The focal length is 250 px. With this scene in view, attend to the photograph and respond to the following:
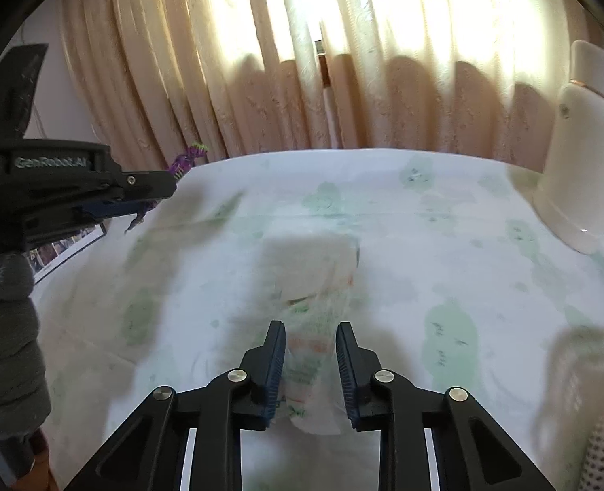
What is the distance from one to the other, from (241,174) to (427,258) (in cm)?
25.5

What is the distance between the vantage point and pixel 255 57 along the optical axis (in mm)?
596

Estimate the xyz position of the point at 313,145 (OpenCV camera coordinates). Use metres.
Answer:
(0.034, -0.307, 0.721)

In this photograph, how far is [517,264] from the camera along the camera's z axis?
0.534 ft

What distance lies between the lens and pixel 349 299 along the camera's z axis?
177 mm

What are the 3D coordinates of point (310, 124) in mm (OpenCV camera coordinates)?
(24, -355, 673)

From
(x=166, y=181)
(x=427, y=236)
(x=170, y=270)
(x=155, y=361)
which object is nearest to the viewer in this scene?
(x=166, y=181)

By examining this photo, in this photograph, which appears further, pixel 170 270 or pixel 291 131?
pixel 291 131

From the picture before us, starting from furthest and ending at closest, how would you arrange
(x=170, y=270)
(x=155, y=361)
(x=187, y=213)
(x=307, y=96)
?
(x=307, y=96) > (x=187, y=213) > (x=170, y=270) > (x=155, y=361)

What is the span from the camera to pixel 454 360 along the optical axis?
0.414 ft

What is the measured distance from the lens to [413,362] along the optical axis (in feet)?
0.438

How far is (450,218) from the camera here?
0.719 feet

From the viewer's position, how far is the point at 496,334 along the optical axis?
0.420ft

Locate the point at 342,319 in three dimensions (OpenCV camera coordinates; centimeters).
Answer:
(2.8, 5.1, 16.7)

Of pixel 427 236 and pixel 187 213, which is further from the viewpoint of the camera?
pixel 187 213

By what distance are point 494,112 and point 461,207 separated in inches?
23.90

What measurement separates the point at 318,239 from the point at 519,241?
0.209 meters

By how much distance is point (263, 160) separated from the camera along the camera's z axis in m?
0.318

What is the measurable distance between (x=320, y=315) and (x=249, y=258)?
9.2 centimetres

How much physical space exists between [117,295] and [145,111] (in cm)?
81.0

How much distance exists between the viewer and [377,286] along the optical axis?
0.181 metres

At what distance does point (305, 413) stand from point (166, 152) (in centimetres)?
98.8
